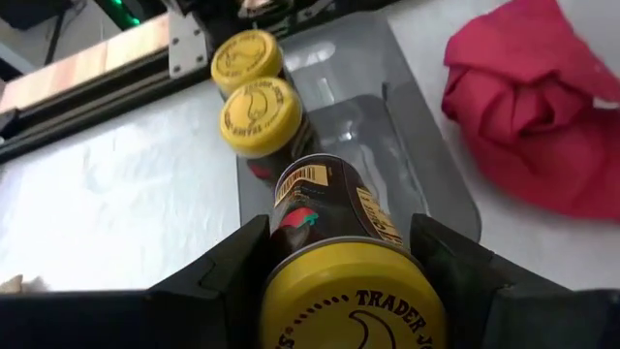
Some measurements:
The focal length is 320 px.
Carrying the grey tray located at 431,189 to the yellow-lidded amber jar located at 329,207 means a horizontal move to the left in the frame.
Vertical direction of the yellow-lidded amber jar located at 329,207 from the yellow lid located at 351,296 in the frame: up
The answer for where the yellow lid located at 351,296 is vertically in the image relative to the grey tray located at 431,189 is down.
